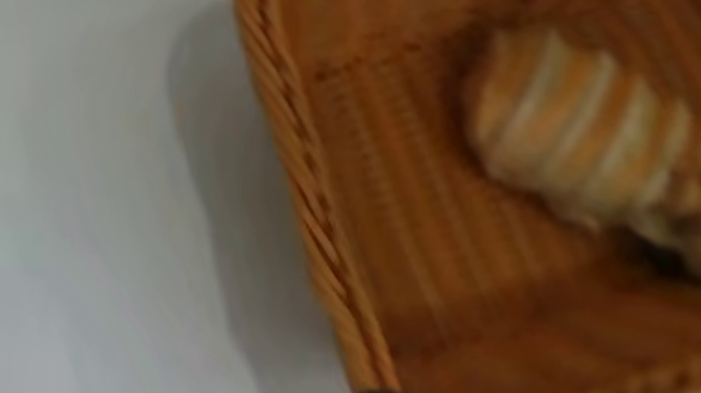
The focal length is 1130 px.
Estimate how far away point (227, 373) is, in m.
0.442
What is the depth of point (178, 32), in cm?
47.3
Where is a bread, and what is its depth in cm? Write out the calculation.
Position in the image: (609, 147)
Opposite edges: (594, 230), (672, 91)
Size in the image = √((672 − 594)² + (230 − 91)²) = 159 px
Real size ≈ 6.1 cm
Distance from the camera = focal length × real size / size in the image = 1130 × 6.1 / 159 = 43.4 cm
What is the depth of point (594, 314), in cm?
45.2
